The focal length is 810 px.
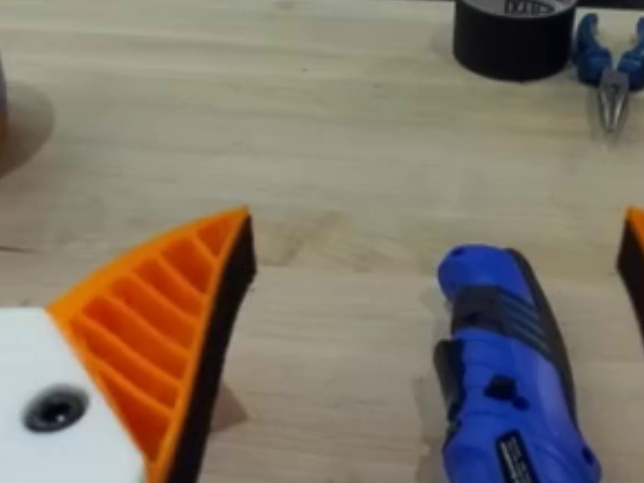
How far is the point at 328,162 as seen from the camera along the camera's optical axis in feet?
1.587

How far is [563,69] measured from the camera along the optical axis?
552 mm

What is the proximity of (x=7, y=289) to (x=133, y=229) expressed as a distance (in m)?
0.067

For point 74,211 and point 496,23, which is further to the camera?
point 496,23

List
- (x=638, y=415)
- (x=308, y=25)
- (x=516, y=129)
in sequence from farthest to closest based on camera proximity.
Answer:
1. (x=308, y=25)
2. (x=516, y=129)
3. (x=638, y=415)

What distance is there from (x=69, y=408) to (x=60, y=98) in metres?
0.450

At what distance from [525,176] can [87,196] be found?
25.0 cm

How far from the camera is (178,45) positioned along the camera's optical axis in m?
0.595

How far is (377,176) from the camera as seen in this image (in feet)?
1.544

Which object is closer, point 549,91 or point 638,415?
point 638,415

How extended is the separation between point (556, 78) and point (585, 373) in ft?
0.845

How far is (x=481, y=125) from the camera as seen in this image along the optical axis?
50.5 cm

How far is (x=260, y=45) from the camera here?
0.591 m

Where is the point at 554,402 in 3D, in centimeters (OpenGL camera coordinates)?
(8.8, -6.1, -30.3)

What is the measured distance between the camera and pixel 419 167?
47.6 centimetres

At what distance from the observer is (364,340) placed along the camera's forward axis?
37.9 cm

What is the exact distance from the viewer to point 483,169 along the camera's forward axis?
471mm

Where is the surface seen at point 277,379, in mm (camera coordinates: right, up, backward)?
(-19, -60, -366)

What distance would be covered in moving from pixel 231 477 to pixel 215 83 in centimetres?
30.2

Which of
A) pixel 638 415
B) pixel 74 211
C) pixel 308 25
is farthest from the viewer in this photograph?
pixel 308 25

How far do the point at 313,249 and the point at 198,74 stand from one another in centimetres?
19.8

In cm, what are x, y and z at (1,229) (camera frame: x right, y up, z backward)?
(-16.8, 0.8, -45.2)
